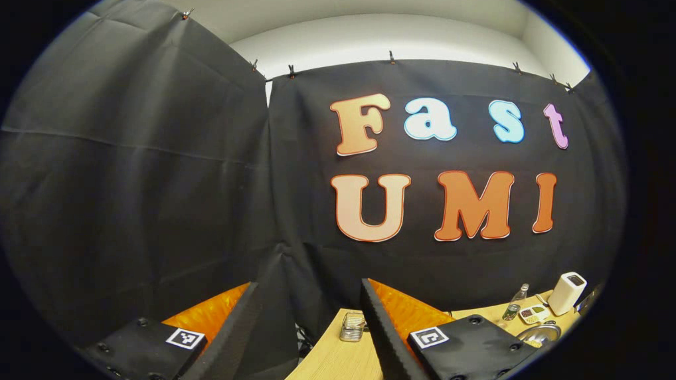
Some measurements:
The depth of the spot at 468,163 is 0.73 metres.
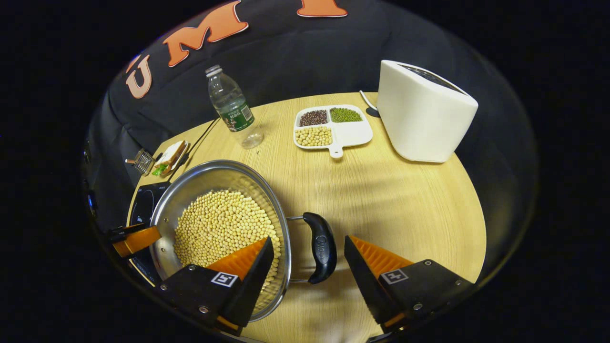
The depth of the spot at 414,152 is 0.20 metres.
